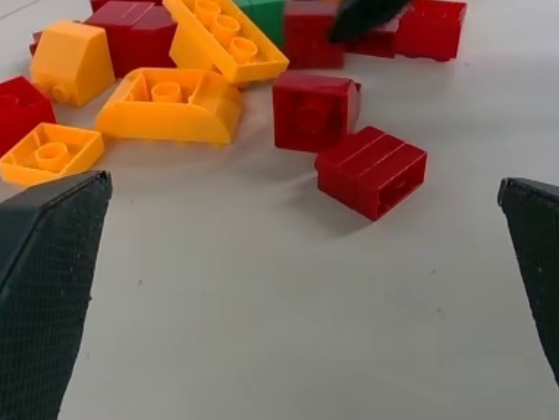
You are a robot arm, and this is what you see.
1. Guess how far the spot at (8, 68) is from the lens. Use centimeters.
32 centimetres
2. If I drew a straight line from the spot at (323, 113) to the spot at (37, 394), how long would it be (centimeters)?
18 centimetres
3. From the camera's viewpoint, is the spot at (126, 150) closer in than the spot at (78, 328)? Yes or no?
no
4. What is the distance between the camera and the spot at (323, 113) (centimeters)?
24 centimetres
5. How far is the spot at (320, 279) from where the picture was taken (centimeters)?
20 centimetres
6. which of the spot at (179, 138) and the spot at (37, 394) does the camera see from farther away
the spot at (179, 138)
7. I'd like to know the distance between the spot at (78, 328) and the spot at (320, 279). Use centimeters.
12 centimetres
